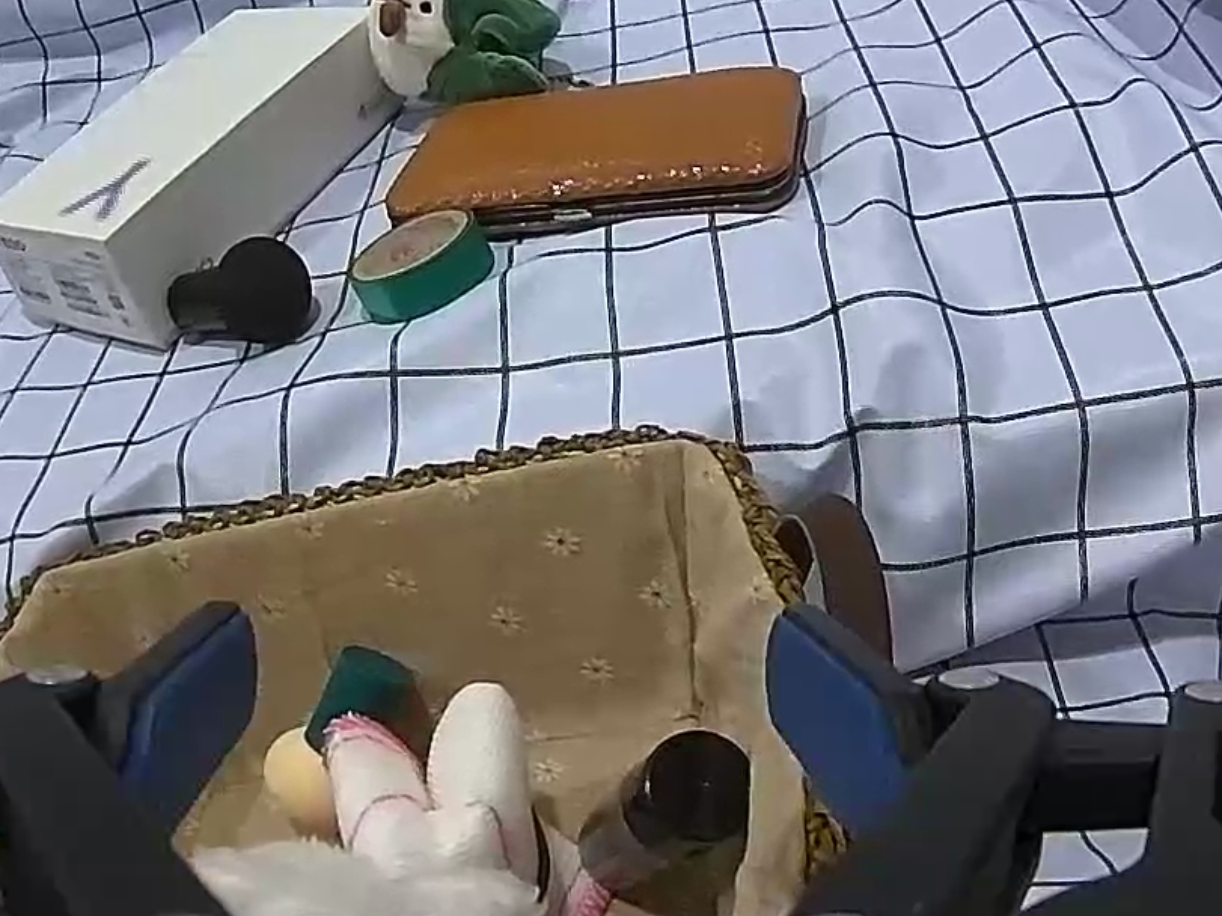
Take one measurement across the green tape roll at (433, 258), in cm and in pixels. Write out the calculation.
Physical size ≈ 4.7 cm
Edges: (357, 297), (482, 235)
Apparent size = √((482 - 357)² + (297 - 235)²) = 140 px
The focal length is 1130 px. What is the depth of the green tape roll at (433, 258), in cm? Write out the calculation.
Distance from the camera = focal length × physical size / apparent size = 1130 × 4.7 / 140 = 37.9 cm
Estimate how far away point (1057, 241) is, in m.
0.33
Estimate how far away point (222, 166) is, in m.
0.43
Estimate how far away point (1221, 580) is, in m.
0.31
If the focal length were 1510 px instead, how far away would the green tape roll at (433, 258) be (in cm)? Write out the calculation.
Distance from the camera = focal length × physical size / apparent size = 1510 × 4.7 / 140 = 50.7 cm
